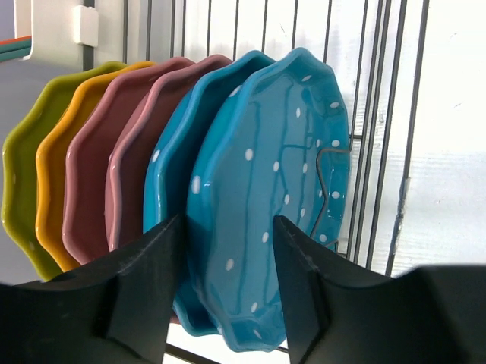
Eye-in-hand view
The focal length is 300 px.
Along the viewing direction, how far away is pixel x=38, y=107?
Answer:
Close to 19.4 cm.
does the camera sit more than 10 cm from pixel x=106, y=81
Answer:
Yep
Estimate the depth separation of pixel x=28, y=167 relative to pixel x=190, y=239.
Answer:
It's 5.2 cm farther away.
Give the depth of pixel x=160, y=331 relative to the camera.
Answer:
10.5 cm or so.
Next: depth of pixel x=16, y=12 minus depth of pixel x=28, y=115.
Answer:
5.9 cm farther.
